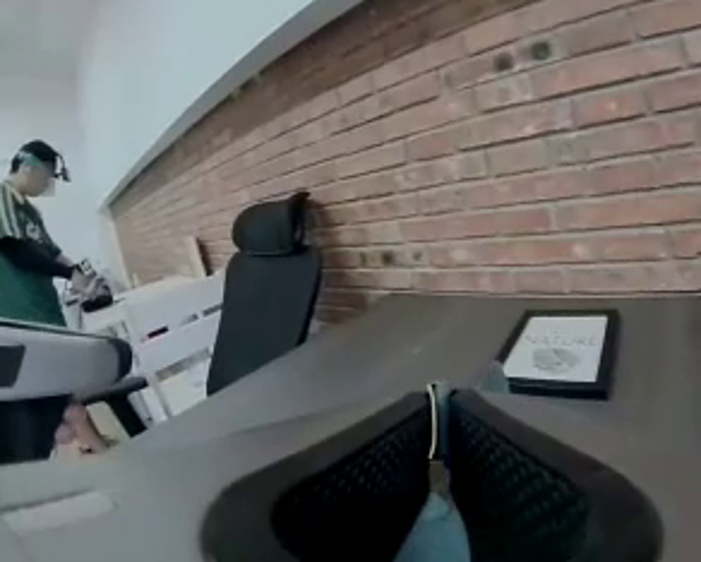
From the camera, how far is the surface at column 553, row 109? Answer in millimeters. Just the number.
486
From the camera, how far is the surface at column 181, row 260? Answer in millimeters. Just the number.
2172
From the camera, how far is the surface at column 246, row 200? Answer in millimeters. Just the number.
1335
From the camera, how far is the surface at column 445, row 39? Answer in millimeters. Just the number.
578
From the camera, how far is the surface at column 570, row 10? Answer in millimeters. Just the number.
399
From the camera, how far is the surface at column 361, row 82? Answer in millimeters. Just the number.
764
